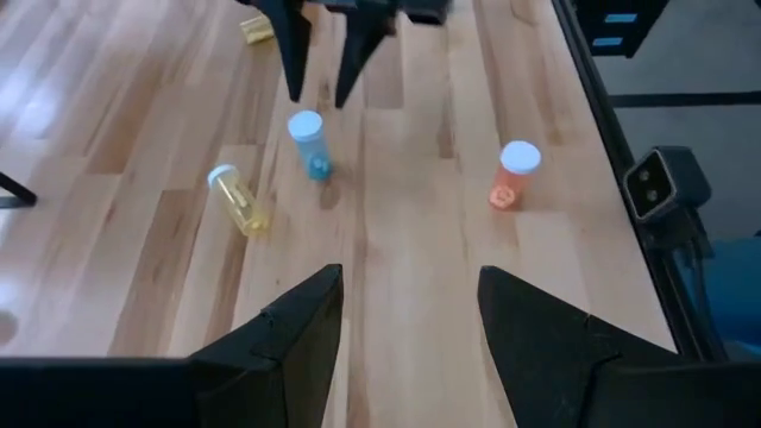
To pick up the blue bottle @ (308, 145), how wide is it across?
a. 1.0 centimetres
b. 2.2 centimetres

b. 2.2 centimetres

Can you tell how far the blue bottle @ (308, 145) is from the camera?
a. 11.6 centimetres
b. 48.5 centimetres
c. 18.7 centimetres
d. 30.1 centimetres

d. 30.1 centimetres

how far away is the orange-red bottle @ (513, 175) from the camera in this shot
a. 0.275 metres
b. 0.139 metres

a. 0.275 metres

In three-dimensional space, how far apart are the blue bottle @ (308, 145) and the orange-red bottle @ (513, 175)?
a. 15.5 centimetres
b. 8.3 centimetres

a. 15.5 centimetres

